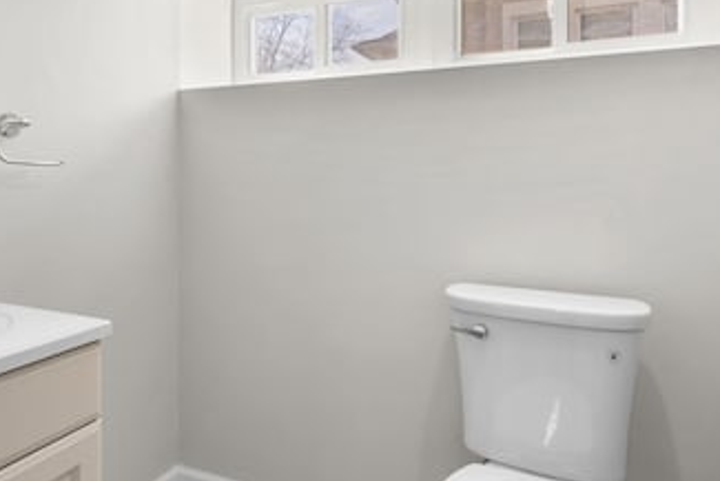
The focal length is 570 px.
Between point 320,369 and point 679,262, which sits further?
point 320,369

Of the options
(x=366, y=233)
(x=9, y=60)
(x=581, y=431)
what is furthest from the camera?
(x=366, y=233)

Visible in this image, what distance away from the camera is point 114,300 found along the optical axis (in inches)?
67.5

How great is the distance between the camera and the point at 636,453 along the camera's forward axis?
1.67 meters

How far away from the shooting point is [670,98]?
153 centimetres

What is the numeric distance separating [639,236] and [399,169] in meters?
0.64

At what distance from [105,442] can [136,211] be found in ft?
2.34

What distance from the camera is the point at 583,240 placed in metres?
1.63

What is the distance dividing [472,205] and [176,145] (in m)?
1.04

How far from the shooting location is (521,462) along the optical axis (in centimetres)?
156

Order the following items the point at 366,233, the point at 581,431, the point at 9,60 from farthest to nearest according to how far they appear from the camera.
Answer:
the point at 366,233, the point at 581,431, the point at 9,60

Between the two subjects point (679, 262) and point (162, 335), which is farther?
point (162, 335)

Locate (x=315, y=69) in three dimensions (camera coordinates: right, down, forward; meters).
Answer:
(-0.17, -0.63, 2.01)

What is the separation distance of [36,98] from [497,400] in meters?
1.44

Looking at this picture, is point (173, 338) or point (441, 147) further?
point (173, 338)

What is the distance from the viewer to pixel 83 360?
1004 mm

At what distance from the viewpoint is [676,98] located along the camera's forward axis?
153 cm

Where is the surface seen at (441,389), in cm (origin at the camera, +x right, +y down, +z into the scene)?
(22, 42, 180)

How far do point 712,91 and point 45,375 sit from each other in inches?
63.2

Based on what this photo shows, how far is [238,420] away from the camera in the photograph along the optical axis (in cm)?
201

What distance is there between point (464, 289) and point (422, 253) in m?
0.19

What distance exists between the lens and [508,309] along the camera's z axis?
1.53 metres

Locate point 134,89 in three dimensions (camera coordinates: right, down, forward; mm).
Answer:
(-747, -497, 1724)
